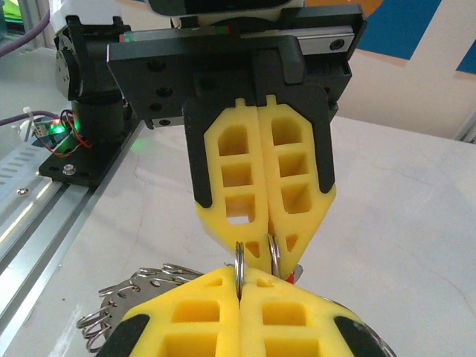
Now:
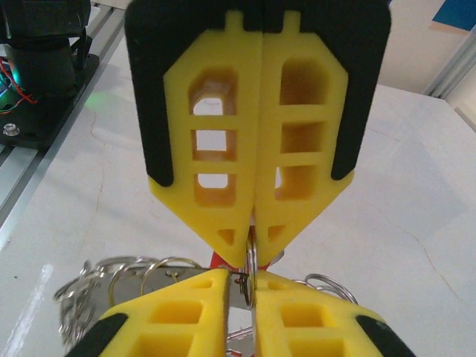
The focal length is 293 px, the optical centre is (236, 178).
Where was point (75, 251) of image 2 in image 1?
[115, 279]
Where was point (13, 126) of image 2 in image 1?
[71, 167]
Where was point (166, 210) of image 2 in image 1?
[199, 245]
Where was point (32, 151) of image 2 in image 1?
[84, 188]
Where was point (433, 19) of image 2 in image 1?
[457, 69]
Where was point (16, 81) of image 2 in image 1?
[77, 129]
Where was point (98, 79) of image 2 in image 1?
[142, 128]
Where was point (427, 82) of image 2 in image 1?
[458, 128]
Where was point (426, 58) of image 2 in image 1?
[453, 105]
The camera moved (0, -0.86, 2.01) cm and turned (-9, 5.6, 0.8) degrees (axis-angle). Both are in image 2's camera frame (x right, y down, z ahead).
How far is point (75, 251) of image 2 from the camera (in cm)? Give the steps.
Same point in image 1: (115, 279)
Lens distortion: small
Without the rotation = (115, 279) rotated by (9, -5.6, -0.8) degrees = (87, 235)
Disparity in y = 235 - 251 = -16 px
Pixels from centre = 235 - 178 = 57 px
Depth = (focal length × move down - pixels from centre × move ahead) / disparity = (293 × (-0.86) - 57 × 2.01) / (-16) = (-251.98 - 114.57) / (-16) = -366.55 / (-16) = 22.9 cm
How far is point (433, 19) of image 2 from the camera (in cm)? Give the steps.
Same point in image 1: (457, 69)
Lens distortion: small
Without the rotation = (457, 69) rotated by (9, -5.6, -0.8) degrees = (427, 20)
Disparity in x = 427 - 433 = -6 px, too small to triangulate
Depth by eye ≈ 60.7 cm
